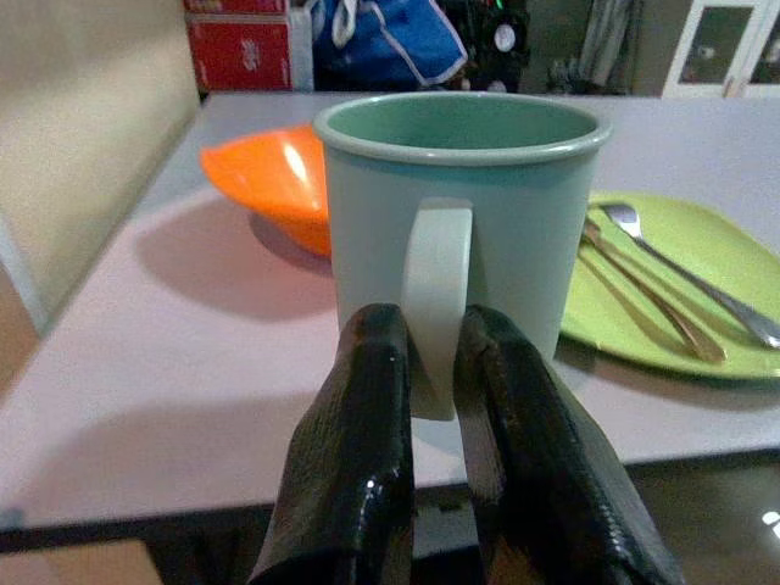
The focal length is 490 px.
Operator: What's the handle located at (434,289)'s width, in cm? Format: JSON
Robot: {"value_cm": 1.1}
Operator: Next: overall length of the handle located at (434,289). (Unit: cm) Format: JSON
Robot: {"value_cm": 4.9}
Operator: Looking at this photo, what's the depth of the spoon located at (624,216), in cm? Format: JSON
Robot: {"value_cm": 34.4}
